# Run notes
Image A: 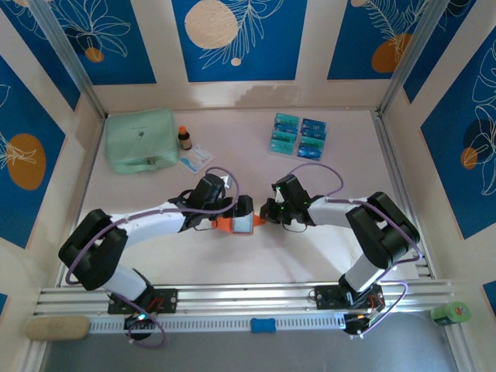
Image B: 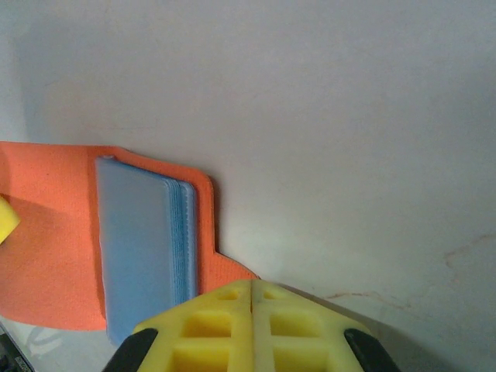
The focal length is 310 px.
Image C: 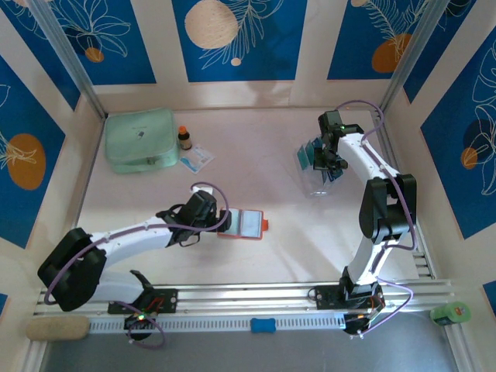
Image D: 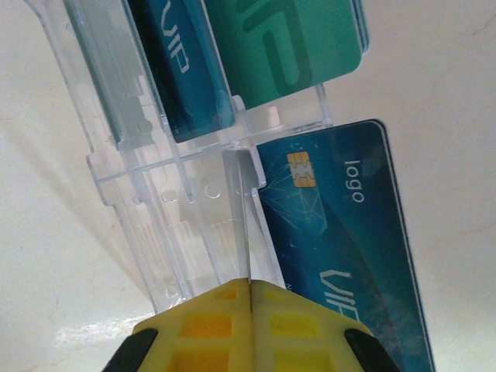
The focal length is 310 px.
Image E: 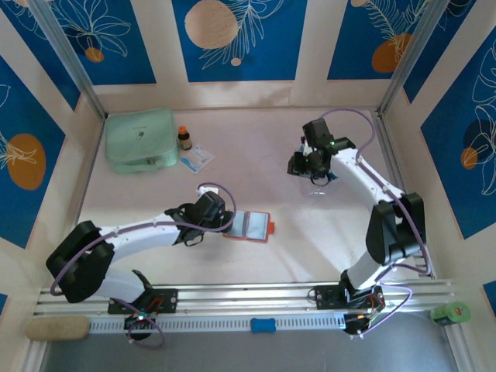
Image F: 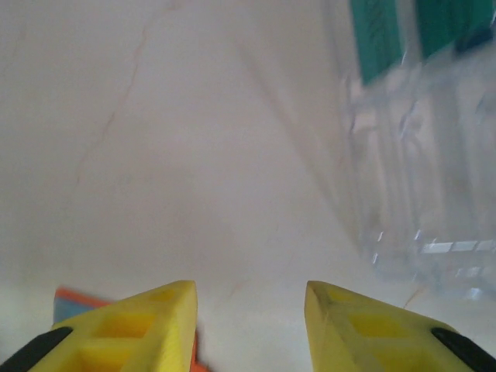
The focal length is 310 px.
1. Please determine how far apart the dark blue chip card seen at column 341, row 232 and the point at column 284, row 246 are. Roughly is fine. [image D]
Somewhere around 27 mm.
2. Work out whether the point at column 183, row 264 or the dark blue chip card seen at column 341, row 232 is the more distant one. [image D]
The point at column 183, row 264 is more distant.
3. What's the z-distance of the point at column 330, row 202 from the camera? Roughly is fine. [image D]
Roughly 88 mm from the viewpoint.
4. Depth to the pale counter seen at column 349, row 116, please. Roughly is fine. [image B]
Estimated at 74 mm.
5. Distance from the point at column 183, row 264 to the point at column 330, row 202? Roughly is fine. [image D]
It's about 125 mm.
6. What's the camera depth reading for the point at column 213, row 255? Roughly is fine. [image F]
Depth: 231 mm.
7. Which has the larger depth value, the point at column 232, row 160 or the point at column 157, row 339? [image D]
The point at column 232, row 160.
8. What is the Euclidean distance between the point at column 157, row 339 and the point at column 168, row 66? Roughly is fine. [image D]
The distance is about 83 mm.
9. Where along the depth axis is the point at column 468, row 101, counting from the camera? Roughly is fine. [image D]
It's 180 mm away.
